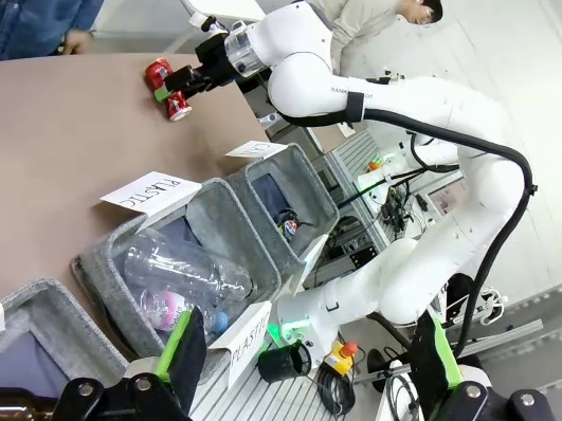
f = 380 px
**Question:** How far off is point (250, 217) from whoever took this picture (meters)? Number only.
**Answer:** 0.714

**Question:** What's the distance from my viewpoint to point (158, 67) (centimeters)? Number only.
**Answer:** 72.3

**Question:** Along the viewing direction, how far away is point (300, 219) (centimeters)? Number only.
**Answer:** 97.2

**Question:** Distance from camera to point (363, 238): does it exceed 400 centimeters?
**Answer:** nope

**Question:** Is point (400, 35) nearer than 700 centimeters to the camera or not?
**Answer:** yep

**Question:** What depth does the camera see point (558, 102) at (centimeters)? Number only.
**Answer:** 274.7

